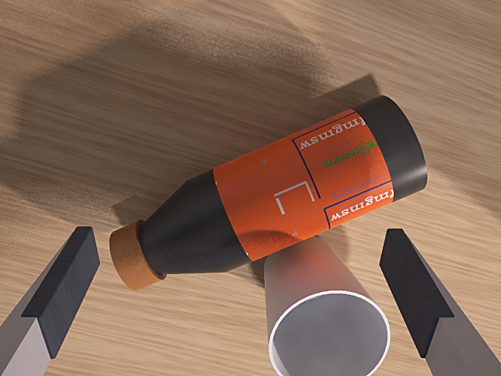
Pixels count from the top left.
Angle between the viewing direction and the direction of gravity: 19 deg
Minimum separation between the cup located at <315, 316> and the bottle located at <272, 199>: 0.8 centimetres
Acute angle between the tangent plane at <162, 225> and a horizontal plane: 50 deg
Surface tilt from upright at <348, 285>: 4 deg
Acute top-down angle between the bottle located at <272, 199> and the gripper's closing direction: 24 deg
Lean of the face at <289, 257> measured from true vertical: 5 deg
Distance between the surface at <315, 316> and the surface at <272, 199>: 8.7 centimetres
